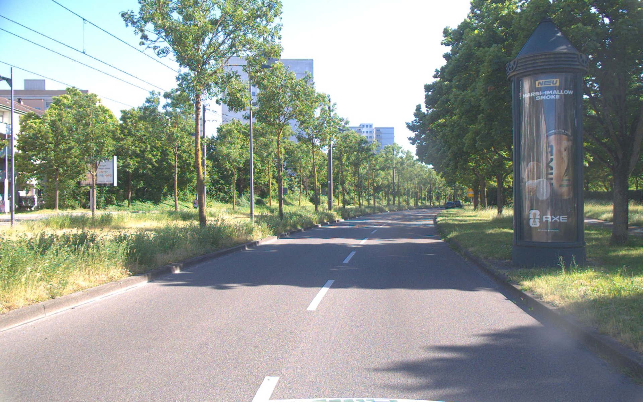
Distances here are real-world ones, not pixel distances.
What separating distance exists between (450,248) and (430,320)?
11.2 meters

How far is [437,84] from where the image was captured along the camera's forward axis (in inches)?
1076

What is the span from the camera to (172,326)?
6674mm

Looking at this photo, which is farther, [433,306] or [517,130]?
[517,130]

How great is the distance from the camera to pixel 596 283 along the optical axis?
27.4 ft

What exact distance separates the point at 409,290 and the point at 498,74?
7.58 m

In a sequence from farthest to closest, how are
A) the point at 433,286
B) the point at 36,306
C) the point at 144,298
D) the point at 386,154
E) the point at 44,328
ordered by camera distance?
the point at 386,154, the point at 433,286, the point at 144,298, the point at 36,306, the point at 44,328

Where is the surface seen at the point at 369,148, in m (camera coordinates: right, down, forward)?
(4.32, -4.74, 54.14)

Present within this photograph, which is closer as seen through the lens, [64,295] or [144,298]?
[64,295]

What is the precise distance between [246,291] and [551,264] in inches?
240

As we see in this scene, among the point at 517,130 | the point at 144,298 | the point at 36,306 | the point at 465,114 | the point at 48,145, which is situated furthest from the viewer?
the point at 48,145

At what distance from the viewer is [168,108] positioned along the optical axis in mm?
36772

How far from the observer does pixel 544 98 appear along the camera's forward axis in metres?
11.4

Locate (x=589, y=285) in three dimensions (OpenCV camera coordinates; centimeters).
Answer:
(400, 127, 823)

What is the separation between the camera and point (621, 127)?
1579 cm

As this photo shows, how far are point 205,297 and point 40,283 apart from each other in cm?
231

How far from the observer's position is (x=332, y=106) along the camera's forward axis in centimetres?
3500

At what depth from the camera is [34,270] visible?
7.21 m

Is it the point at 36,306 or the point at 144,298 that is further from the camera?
the point at 144,298

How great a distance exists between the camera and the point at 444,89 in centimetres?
2451

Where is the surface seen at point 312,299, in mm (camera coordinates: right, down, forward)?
(-223, 1517, 8408)

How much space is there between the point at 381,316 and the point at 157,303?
10.9 ft

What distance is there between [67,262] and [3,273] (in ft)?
3.26
